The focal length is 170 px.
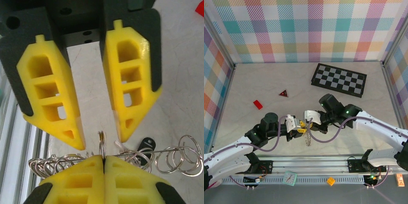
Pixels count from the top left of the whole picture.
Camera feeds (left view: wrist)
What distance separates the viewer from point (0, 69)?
1.034 feet

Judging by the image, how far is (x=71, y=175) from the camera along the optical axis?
0.070m

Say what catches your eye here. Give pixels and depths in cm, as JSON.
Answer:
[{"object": "black tag", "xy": [146, 145], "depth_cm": 26.4}]

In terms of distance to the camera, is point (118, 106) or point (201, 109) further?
point (201, 109)

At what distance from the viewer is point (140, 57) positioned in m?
0.082

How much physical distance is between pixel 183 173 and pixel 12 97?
1.002 feet

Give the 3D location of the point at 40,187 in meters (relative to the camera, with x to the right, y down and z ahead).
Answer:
(-0.023, 0.032, 0.061)

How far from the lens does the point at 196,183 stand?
24.8 cm

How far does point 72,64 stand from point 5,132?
0.550 ft

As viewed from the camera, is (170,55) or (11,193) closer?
(11,193)

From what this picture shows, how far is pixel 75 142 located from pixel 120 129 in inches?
1.03

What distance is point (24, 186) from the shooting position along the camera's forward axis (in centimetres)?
24.6

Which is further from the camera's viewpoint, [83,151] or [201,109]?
[201,109]

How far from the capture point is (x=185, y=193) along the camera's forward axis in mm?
243

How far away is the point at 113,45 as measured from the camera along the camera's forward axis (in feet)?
0.255

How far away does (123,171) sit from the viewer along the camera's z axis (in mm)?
72

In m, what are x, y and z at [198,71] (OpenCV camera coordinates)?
(0.182, -0.057, 0.313)

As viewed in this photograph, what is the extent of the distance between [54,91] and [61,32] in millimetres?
41
